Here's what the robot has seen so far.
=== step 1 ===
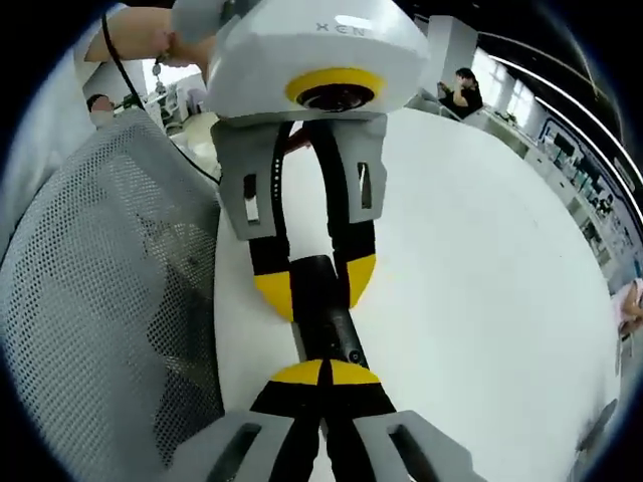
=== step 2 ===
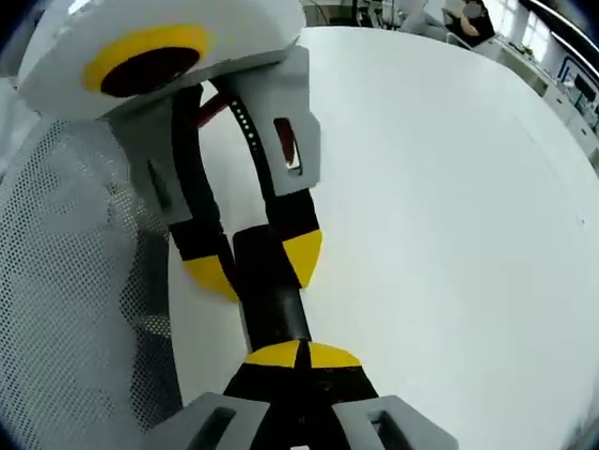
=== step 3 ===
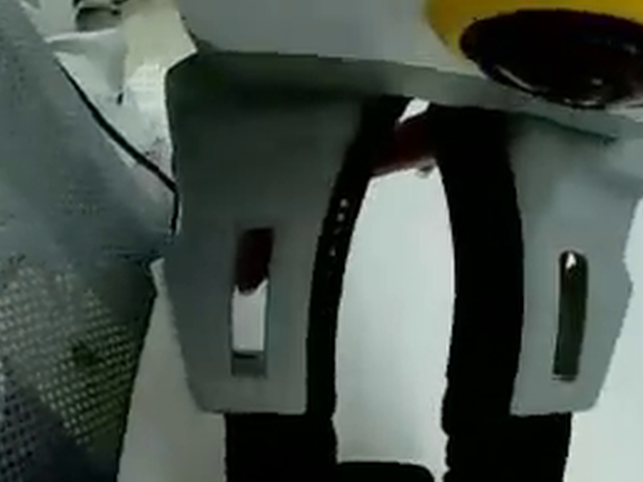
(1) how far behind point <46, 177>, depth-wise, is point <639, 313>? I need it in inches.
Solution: 1.1 in
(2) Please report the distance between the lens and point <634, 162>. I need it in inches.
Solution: 3.7 in
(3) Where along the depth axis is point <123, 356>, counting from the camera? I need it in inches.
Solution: 8.0 in
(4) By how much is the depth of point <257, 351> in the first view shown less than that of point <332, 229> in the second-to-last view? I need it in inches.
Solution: 1.2 in
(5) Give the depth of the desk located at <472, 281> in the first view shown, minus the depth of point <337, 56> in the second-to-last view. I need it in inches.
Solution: -5.3 in
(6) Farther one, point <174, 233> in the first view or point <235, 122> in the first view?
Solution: point <174, 233> in the first view
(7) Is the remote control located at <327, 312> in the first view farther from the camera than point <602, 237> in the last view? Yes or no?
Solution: yes
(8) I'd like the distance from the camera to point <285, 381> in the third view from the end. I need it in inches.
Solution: 3.2 in
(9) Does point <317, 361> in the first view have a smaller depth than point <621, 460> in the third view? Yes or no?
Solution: yes
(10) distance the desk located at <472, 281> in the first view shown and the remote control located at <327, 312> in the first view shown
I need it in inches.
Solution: 6.4 in
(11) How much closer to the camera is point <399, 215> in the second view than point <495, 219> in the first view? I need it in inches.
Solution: 3.2 in
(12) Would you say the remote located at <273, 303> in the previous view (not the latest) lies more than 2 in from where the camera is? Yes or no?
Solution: yes
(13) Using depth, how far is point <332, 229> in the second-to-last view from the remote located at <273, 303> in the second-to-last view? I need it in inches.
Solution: 2.8 in
